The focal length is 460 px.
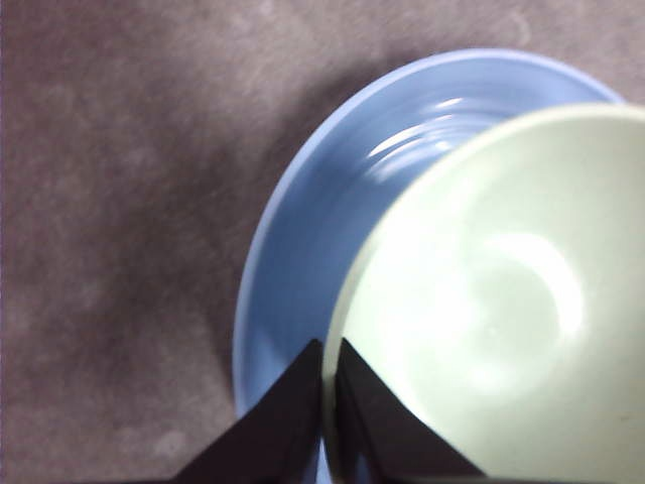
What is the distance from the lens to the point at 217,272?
152 millimetres

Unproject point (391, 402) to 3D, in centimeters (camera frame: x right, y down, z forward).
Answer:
(1.2, 3.0, 8.7)

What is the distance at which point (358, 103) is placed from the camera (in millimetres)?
146

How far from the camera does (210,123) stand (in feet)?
0.512

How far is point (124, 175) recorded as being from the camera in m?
0.146

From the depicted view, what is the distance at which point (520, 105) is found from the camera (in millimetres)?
177

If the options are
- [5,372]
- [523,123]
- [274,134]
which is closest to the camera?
[523,123]

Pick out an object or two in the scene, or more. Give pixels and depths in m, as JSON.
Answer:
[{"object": "bowl", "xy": [484, 303], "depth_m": 0.164}, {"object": "plate", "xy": [297, 262], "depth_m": 0.148}]

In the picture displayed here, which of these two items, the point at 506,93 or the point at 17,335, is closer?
the point at 17,335

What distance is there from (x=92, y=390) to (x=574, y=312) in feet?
0.530

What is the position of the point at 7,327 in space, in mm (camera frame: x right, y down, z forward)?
(-93, 25, 133)

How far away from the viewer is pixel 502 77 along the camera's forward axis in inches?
6.63

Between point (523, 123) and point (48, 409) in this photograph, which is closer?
point (523, 123)

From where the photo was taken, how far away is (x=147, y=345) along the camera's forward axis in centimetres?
14.4

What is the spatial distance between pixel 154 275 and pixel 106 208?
26 millimetres

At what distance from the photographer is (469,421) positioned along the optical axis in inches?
6.30

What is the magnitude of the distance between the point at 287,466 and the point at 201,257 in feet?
0.298

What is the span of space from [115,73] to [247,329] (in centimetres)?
9.3
